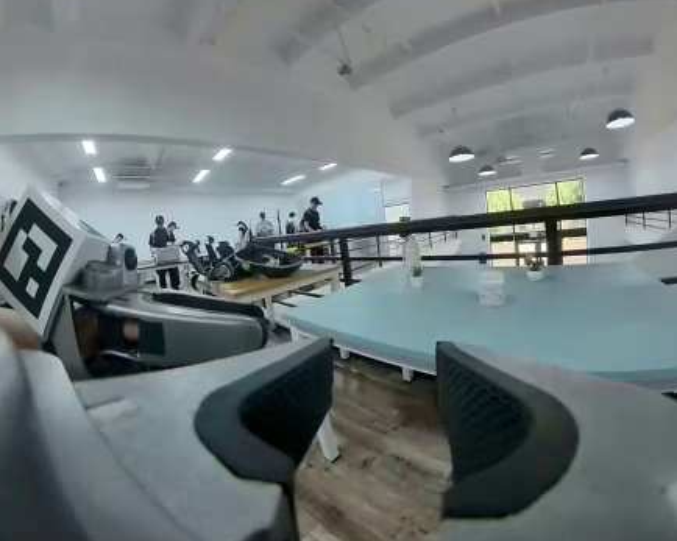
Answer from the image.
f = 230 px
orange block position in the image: orange block not visible
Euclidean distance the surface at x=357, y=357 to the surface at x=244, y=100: 364 cm
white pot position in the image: x=492, y=287
